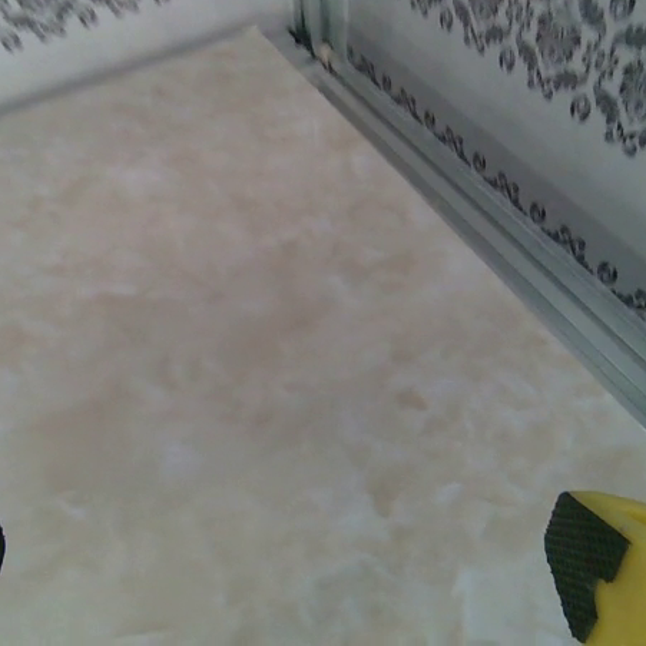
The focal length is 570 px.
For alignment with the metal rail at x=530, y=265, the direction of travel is right.
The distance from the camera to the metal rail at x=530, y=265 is 308 millimetres.
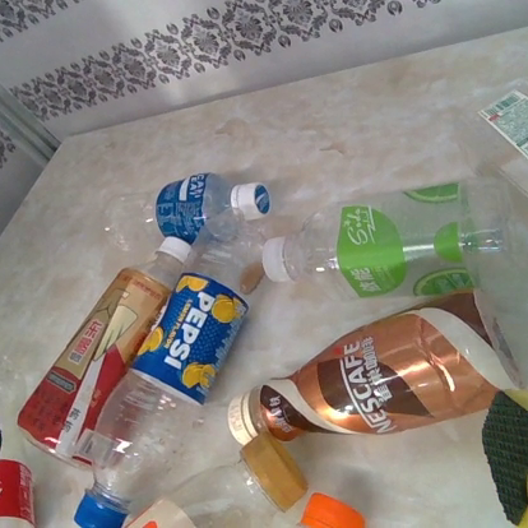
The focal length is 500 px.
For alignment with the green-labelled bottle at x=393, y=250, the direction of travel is right.
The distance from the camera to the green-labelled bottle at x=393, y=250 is 290 millimetres.
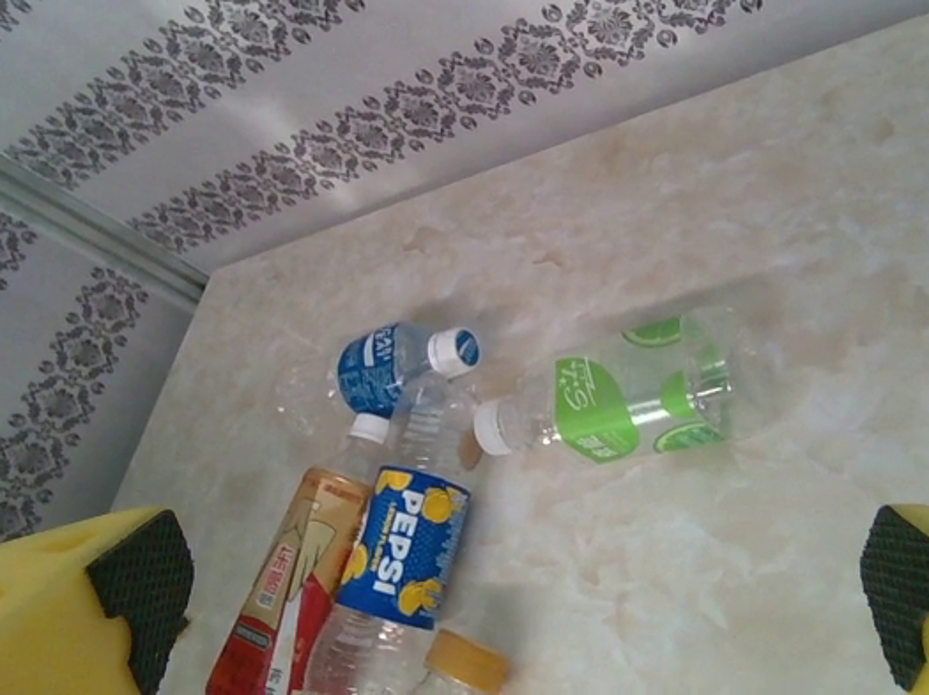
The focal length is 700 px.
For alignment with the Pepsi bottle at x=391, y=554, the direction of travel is left.
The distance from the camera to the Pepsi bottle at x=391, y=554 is 373 millimetres.
